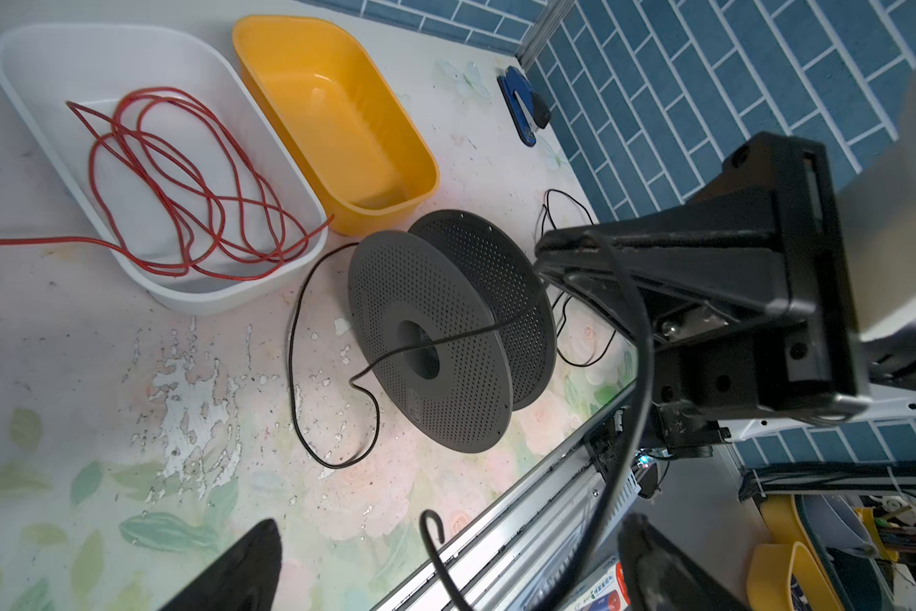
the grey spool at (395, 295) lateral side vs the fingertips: left
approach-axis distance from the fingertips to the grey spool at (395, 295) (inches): 8
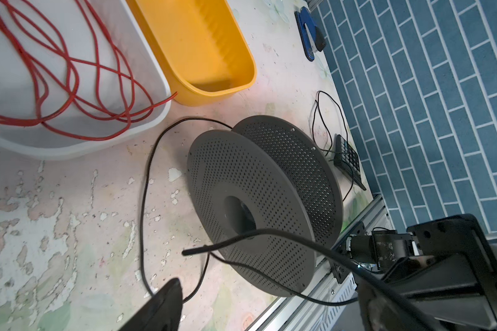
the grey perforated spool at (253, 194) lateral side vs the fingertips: left
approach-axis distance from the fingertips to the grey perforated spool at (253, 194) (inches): 5
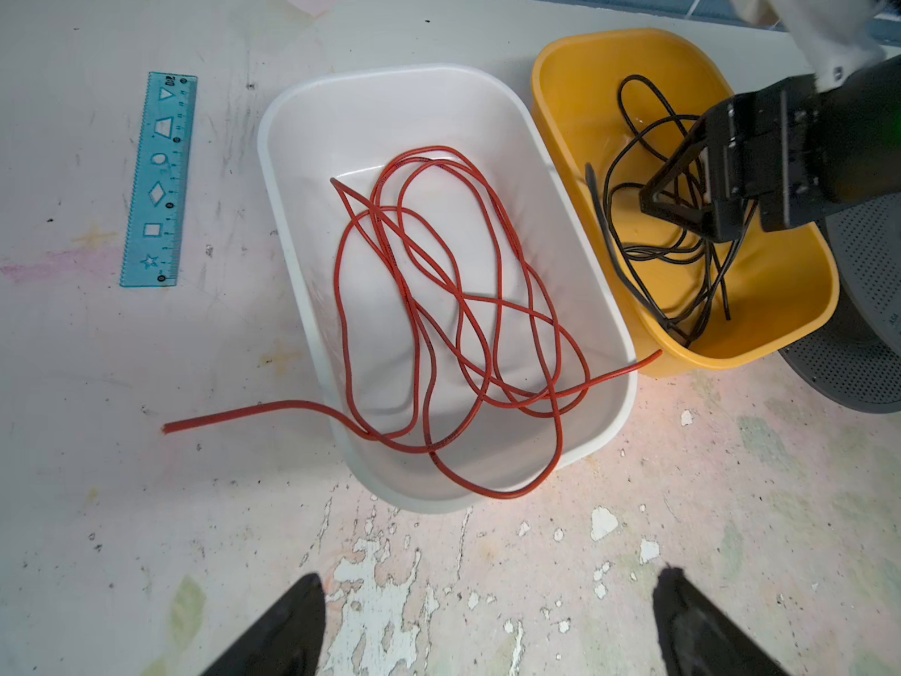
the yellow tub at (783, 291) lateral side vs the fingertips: right
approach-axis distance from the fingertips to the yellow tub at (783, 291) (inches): 8
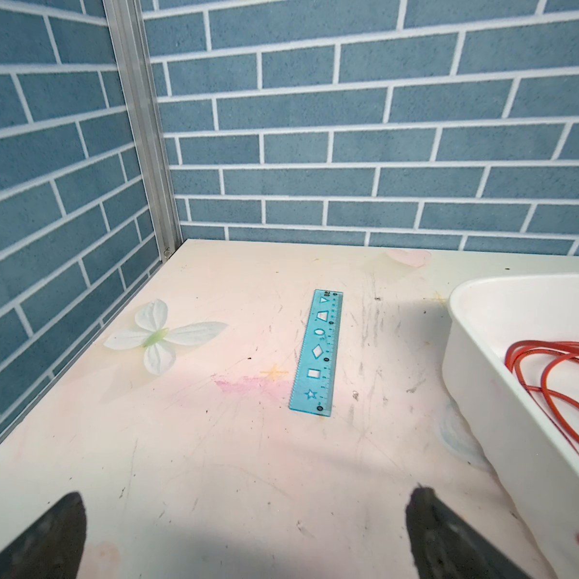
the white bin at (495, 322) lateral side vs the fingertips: right
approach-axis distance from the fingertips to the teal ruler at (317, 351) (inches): 7
